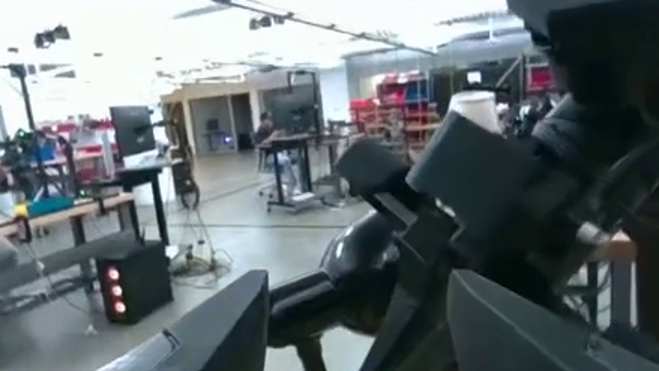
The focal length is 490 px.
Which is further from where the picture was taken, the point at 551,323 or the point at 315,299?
the point at 315,299

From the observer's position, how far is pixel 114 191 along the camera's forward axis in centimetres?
383.1

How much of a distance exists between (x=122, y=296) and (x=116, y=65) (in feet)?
10.21

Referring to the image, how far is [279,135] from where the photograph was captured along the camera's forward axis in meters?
5.89

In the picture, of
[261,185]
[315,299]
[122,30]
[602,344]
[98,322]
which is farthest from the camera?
[261,185]

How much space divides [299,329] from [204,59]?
5.62 metres

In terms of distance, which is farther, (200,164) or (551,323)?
(200,164)

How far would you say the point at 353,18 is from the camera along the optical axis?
5561mm

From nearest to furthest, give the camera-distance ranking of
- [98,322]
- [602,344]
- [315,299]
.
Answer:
[602,344] < [315,299] < [98,322]

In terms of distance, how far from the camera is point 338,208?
6.03 m

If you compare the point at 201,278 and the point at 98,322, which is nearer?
the point at 98,322

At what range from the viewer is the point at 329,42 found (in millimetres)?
5695

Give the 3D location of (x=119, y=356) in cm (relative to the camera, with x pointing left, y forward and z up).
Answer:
(129.3, 291.1, -105.2)

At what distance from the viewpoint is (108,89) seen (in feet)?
17.62

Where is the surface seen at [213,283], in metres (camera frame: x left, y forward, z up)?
(0.952, 3.955, -0.804)

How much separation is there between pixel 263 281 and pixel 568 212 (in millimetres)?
165

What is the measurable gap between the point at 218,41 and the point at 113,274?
10.528 feet

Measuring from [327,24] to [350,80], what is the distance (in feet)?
2.29

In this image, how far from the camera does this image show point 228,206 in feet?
19.62

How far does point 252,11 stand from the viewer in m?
5.17

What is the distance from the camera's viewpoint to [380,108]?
19.318ft

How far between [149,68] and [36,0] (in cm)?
127.7

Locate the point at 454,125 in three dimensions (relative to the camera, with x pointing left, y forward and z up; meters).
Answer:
(-0.061, 0.241, 0.029)
